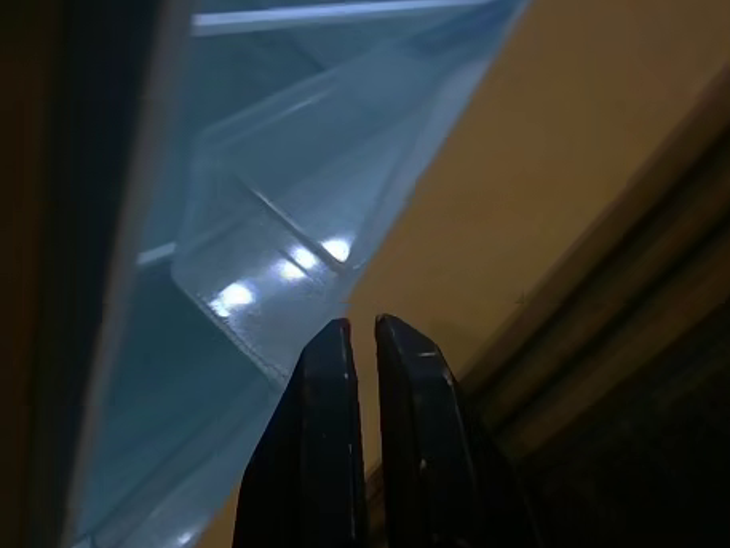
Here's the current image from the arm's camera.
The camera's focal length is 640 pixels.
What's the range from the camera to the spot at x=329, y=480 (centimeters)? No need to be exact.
7 cm
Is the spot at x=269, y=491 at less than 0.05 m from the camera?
No
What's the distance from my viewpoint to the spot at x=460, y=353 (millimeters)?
104 mm
